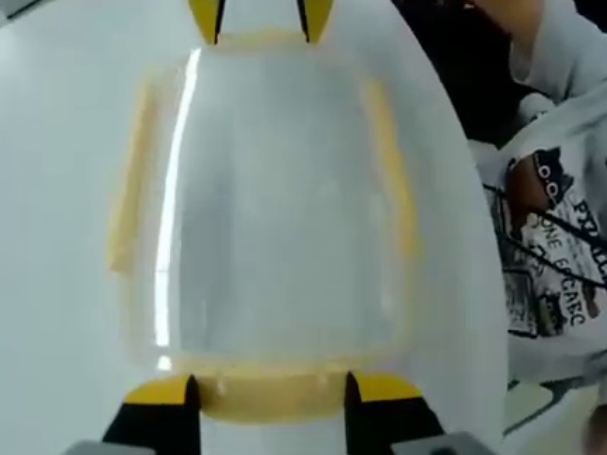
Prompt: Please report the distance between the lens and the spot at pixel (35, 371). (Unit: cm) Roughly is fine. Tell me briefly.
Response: That's 14 cm.

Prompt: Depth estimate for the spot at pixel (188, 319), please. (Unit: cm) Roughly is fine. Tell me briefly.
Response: Its depth is about 17 cm.

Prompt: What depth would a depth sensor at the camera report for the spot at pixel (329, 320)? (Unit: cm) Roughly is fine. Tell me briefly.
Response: 18 cm, roughly.

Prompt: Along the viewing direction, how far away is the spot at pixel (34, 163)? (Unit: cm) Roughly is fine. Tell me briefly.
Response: Roughly 20 cm.

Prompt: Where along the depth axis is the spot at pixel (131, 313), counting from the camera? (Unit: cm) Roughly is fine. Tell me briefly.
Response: The camera is 17 cm from the spot at pixel (131, 313).

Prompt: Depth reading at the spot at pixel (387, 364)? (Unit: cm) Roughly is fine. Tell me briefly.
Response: I'd say 18 cm.

